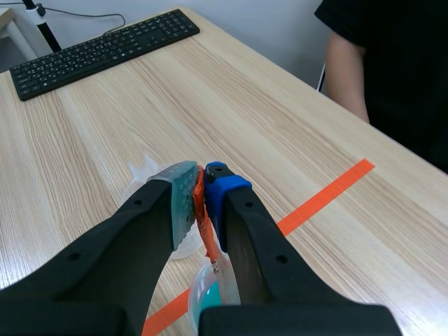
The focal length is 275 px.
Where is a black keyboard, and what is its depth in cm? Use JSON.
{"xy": [105, 47], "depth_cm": 62.9}
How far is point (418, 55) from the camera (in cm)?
48.1
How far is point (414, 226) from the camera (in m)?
0.34
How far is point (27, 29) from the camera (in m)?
0.87
